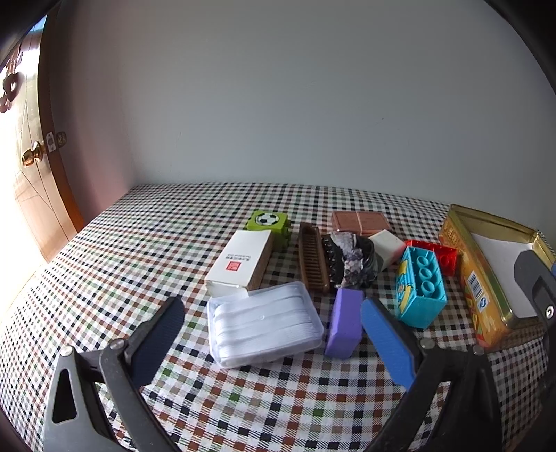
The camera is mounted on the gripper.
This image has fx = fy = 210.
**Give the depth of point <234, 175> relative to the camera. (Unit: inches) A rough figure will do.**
15 in

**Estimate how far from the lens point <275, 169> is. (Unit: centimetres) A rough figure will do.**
35 cm

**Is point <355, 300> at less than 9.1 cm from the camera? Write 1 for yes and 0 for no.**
0

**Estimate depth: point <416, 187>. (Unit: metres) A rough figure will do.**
0.30 m

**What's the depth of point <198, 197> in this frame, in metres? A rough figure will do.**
0.35 m

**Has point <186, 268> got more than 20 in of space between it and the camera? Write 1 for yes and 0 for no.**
0

